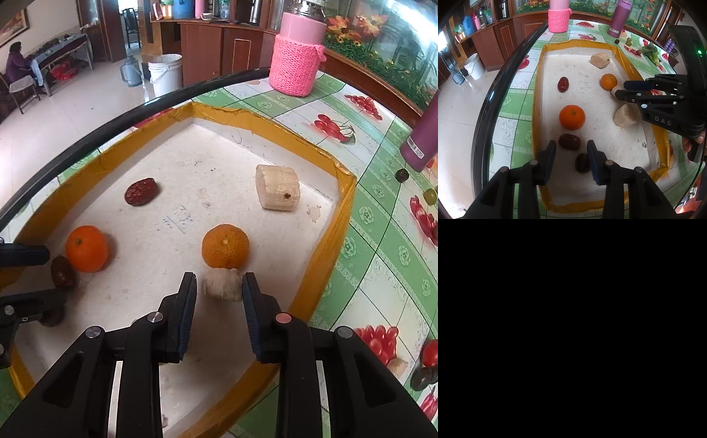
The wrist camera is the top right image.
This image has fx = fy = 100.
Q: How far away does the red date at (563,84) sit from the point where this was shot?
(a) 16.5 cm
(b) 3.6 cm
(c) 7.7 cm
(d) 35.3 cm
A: a
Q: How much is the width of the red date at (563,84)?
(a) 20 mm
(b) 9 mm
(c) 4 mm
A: a
